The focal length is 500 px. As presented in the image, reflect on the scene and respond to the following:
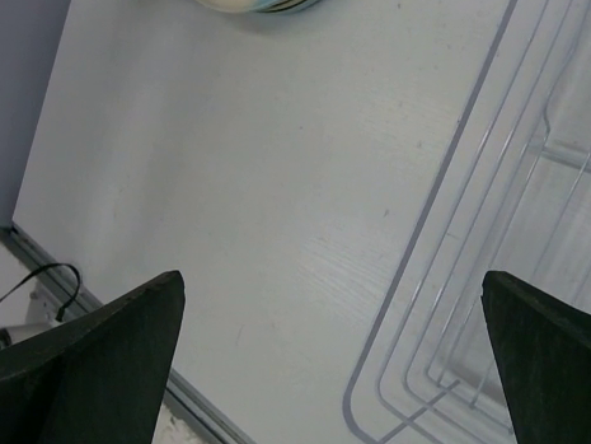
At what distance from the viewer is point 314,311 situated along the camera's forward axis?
47.1 cm

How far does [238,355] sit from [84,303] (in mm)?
285

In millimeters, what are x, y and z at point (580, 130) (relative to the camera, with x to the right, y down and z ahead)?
(202, -65, 337)

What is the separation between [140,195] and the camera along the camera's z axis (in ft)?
2.109

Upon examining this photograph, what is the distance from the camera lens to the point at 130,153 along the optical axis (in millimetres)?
661

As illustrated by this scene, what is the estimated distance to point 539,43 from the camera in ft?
1.171

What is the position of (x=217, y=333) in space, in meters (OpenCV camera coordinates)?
(-0.082, 0.119, 0.546)

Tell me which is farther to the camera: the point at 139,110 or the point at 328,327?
the point at 139,110

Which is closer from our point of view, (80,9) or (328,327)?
(328,327)

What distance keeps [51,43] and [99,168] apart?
276mm

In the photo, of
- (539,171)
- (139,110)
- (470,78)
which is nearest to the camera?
(539,171)

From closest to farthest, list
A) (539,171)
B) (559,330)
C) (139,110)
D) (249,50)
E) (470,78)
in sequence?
1. (559,330)
2. (539,171)
3. (470,78)
4. (249,50)
5. (139,110)

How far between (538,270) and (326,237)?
0.189 meters

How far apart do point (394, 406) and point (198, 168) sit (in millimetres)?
331

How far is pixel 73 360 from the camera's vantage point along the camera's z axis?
0.301 feet

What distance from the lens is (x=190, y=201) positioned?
58.4cm

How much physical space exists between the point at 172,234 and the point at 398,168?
0.977 ft

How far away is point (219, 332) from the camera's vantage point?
546 millimetres

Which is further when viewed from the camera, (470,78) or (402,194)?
(402,194)

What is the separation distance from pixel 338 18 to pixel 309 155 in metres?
0.134

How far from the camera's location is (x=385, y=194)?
431mm

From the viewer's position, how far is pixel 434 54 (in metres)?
0.409

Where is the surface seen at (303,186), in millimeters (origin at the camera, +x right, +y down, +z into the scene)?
(8, -35, 486)
